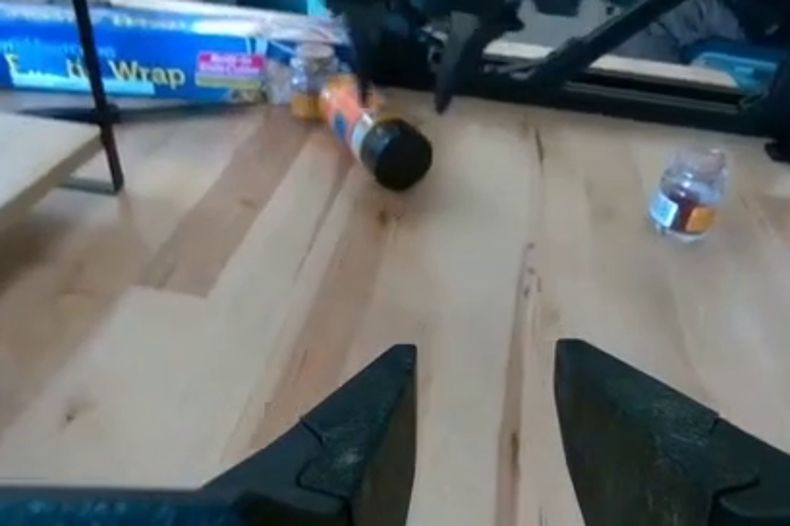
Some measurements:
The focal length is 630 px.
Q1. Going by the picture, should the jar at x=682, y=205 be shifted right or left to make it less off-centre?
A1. left

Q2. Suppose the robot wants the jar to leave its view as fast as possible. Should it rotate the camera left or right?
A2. left

